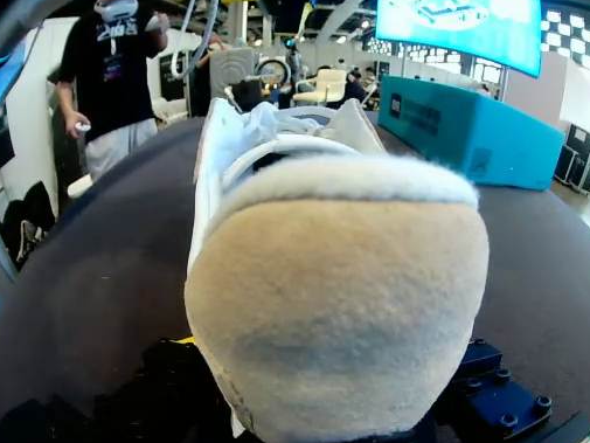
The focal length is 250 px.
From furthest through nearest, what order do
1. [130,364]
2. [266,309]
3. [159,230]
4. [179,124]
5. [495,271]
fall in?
1. [179,124]
2. [159,230]
3. [495,271]
4. [130,364]
5. [266,309]

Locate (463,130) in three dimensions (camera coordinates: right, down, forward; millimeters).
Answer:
(235, -138, 276)

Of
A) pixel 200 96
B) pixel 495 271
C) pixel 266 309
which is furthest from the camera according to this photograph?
pixel 200 96

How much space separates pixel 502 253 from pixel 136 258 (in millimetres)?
353

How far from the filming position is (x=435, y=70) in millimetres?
3403

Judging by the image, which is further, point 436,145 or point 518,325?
point 436,145

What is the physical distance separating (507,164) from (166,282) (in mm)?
482

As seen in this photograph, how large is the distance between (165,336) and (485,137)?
1.398 ft

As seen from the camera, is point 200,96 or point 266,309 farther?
point 200,96

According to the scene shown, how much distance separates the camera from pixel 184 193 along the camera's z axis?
11.32 inches

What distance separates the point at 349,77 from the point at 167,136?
10.868ft

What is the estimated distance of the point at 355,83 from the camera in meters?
3.099

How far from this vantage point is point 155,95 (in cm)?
368.2

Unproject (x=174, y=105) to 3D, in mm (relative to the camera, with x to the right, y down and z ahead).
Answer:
(-2229, -2112, 3747)

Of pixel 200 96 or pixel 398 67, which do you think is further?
pixel 398 67

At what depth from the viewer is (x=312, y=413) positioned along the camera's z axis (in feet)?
0.135

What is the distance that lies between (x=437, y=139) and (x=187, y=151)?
0.452m

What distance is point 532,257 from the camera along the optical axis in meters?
0.168

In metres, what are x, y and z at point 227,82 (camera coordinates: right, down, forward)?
(-0.862, -1.691, 2.582)

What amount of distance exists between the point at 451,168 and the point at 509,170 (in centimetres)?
12.3

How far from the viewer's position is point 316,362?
4.0 centimetres

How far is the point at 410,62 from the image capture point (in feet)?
11.669

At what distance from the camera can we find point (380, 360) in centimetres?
3.9
